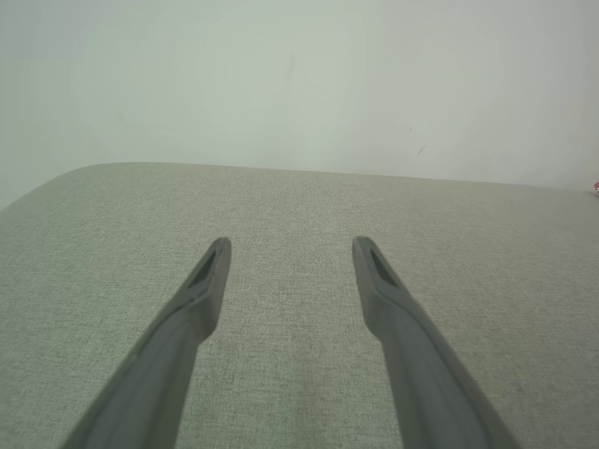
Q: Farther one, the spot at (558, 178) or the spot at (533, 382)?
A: spot at (558, 178)
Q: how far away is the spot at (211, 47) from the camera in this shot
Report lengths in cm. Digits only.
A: 52.2
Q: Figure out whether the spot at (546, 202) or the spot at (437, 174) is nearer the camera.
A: spot at (546, 202)
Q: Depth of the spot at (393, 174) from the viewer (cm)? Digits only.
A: 65.0
